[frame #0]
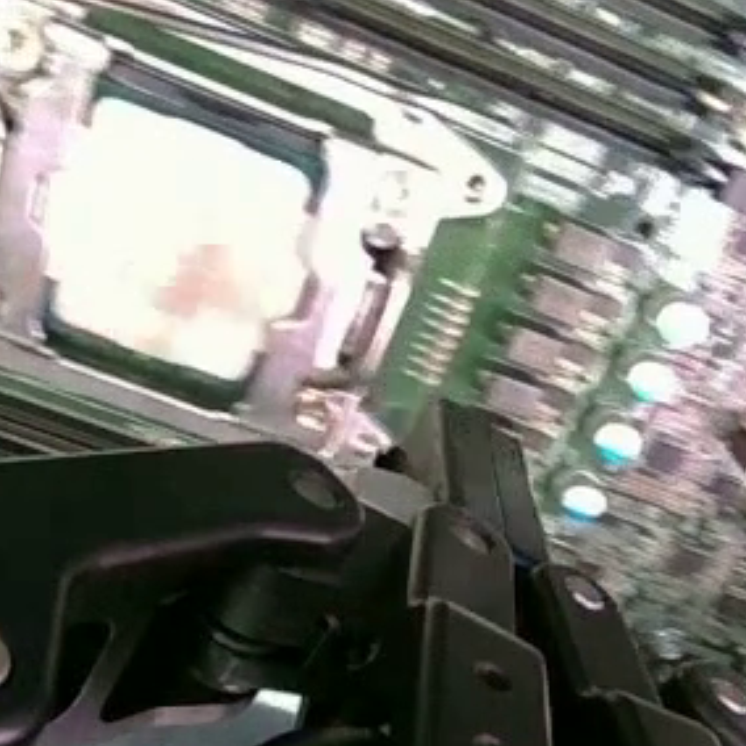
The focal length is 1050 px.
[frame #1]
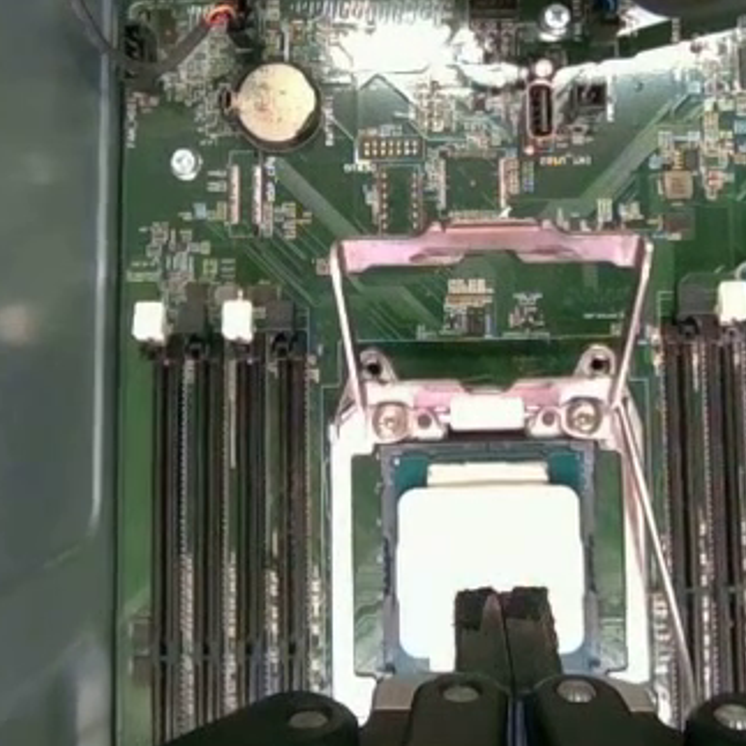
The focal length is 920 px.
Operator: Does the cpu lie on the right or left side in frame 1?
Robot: Right.
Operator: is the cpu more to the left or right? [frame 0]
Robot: Left.
